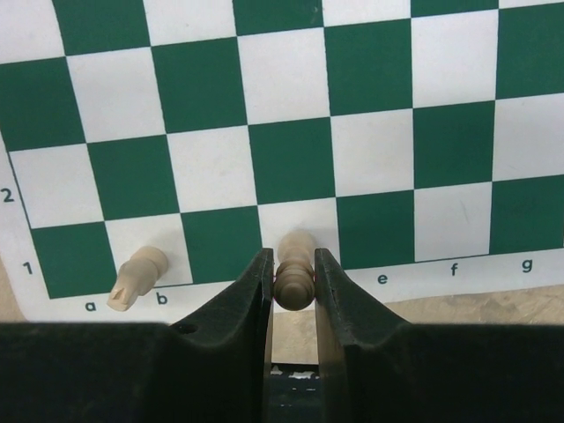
| camera depth of the spot at x=175, y=161 | 0.18 meters. |
| lens-to-spot at x=334, y=270 distance | 0.12 meters. |
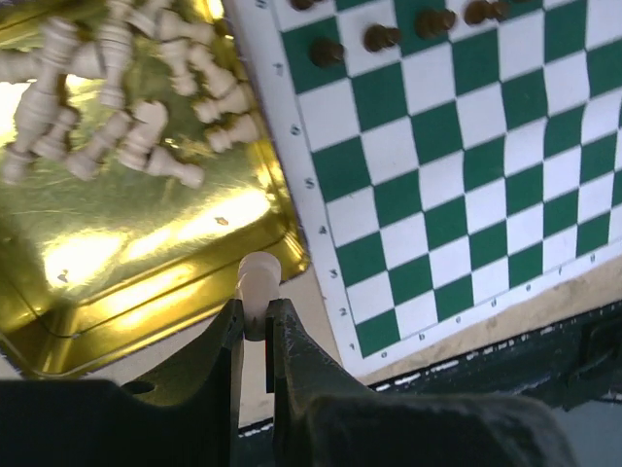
| camera depth of the spot at x=183, y=95 | 0.22 meters. |
| lens-to-spot at x=182, y=81 distance | 0.22 meters. |
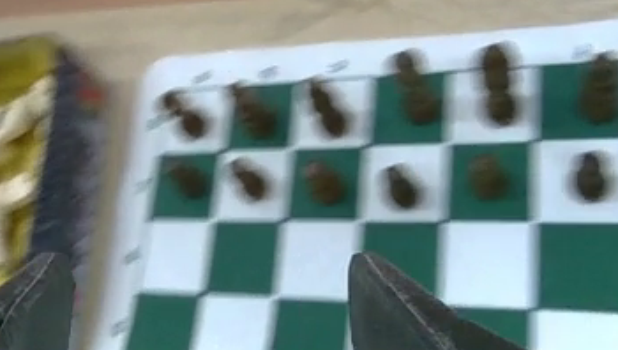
| camera depth of the spot at x=142, y=73 | 0.42 meters. |
| lens-to-spot at x=489, y=135 distance | 0.35 meters. |
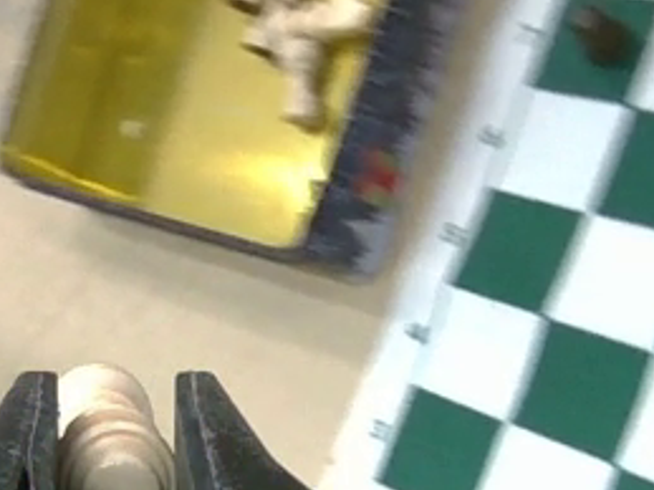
| camera depth of the spot at x=460, y=377 | 0.39 meters. |
| lens-to-spot at x=29, y=223 distance | 0.52 meters. |
